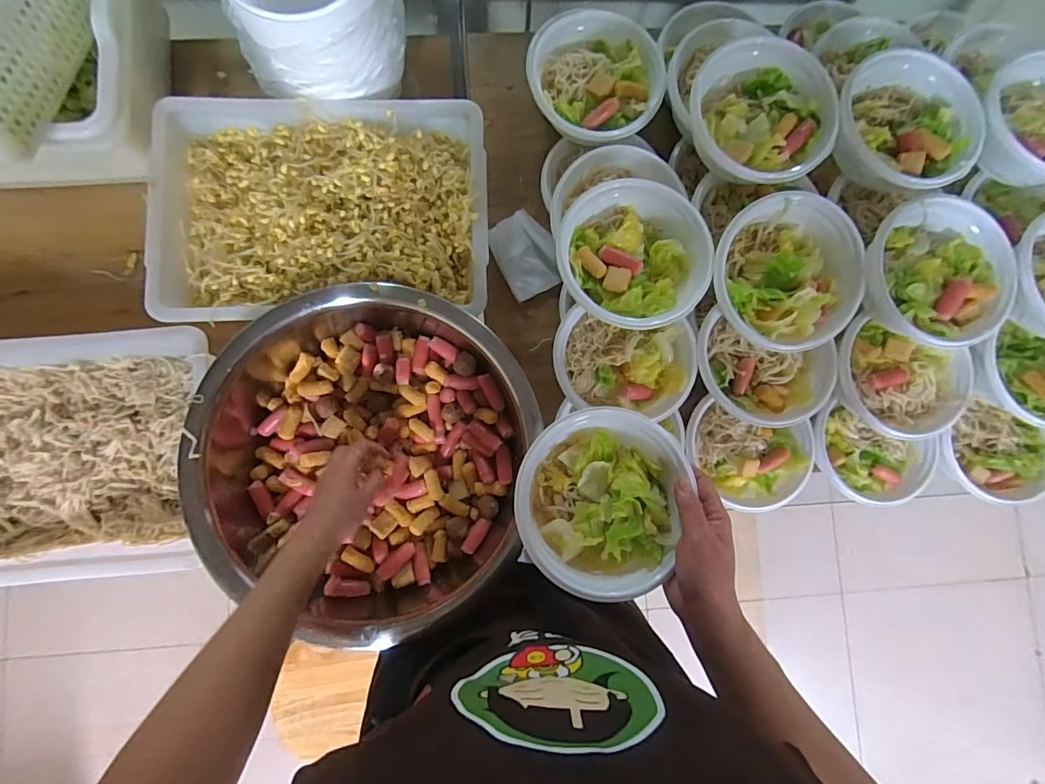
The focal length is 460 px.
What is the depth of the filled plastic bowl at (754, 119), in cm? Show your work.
Edges: (688, 111), (838, 111)
Real size ≈ 16.6 cm
Apparent size = 838 - 688 = 150 px
Distance = focal length × real size / apparent size = 460 × 16.6 / 150 = 50.9 cm
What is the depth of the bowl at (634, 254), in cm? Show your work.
Edges: (556, 254), (714, 254)
Real size ≈ 17.0 cm
Apparent size = 714 - 556 = 158 px
Distance = focal length × real size / apparent size = 460 × 17.0 / 158 = 49.5 cm
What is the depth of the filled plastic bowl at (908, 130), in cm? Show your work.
Edges: (838, 121), (985, 121)
Real size ≈ 16.5 cm
Apparent size = 985 - 838 = 147 px
Distance = focal length × real size / apparent size = 460 × 16.5 / 147 = 51.6 cm
